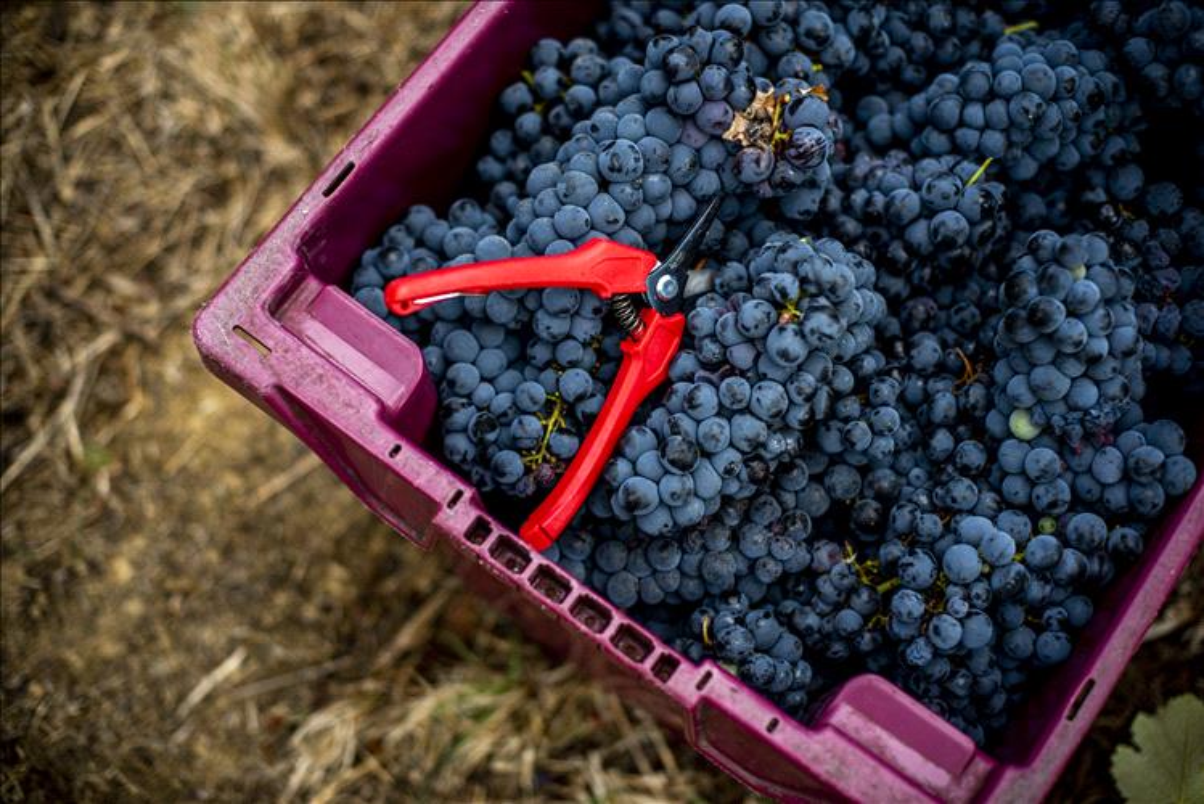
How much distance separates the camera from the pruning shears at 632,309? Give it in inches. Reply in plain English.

In this image, the depth of the pruning shears at 632,309 is roughly 28.7 inches.

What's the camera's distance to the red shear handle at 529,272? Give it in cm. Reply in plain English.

From where the picture was taken, the red shear handle at 529,272 is about 70.5 centimeters away.

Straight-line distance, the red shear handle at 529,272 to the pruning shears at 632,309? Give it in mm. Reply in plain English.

The vector from the red shear handle at 529,272 to the pruning shears at 632,309 has a length of 53 millimeters.

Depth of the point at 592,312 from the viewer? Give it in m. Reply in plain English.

The estimated depth of the point at 592,312 from the camera is 0.735 meters.

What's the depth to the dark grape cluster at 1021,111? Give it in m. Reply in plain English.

The dark grape cluster at 1021,111 has a depth from the camera of 0.749 meters.

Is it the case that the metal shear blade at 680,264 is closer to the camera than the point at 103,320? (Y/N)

Y

